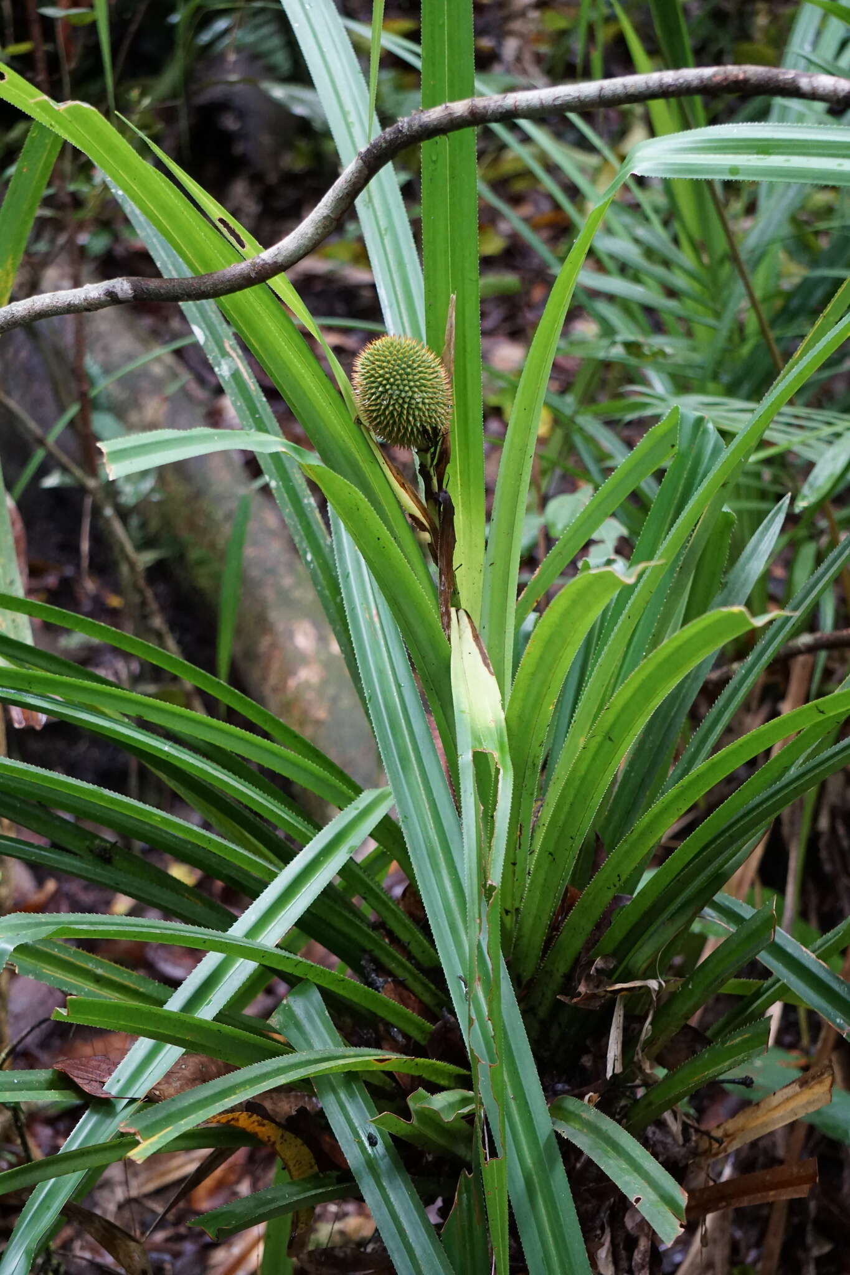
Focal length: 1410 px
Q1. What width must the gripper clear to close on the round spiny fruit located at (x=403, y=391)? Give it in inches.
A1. approximately 1.9 in

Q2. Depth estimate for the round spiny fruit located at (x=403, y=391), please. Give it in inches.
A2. approximately 28.6 in

